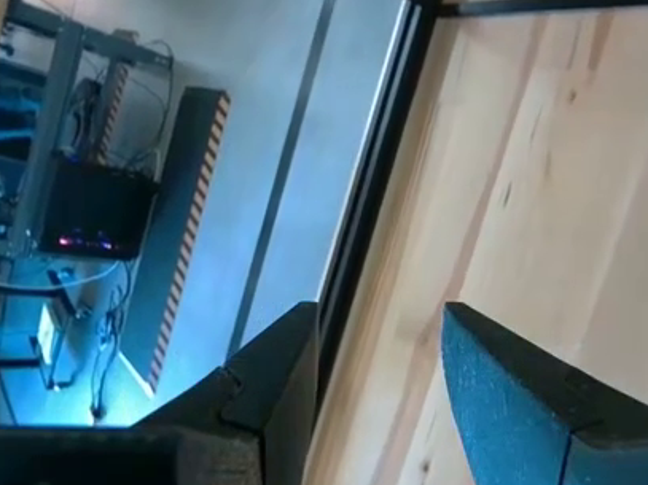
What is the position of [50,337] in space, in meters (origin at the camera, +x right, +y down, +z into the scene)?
(-1.826, 0.637, 3.484)

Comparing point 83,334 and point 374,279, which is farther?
point 83,334

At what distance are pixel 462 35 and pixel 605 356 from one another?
0.252m

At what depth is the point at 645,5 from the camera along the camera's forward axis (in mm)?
293

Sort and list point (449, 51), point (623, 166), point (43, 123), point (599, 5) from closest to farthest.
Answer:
point (623, 166), point (599, 5), point (449, 51), point (43, 123)

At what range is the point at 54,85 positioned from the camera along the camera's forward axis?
8.942ft

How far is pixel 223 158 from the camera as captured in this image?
2399 mm

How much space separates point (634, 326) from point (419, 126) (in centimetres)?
21.4

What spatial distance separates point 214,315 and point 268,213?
543 mm

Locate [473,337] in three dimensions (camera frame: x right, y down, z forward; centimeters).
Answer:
(2.5, 1.6, 8.6)

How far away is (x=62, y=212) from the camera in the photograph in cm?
266.7

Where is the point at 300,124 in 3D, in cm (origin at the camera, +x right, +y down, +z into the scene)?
(-9.1, -45.7, 200.1)

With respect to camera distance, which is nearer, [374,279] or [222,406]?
[222,406]

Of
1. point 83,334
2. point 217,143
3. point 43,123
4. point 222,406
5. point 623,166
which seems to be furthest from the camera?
point 83,334

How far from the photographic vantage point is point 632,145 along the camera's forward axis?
29.0cm

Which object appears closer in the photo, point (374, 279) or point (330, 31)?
point (374, 279)

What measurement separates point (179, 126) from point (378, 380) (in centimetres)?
261.7

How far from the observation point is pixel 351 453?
42.0cm

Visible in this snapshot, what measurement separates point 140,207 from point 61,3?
124.89 inches

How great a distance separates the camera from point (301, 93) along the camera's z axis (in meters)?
2.020

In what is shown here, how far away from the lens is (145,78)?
322.8 cm

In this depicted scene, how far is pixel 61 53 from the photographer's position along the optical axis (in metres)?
2.705
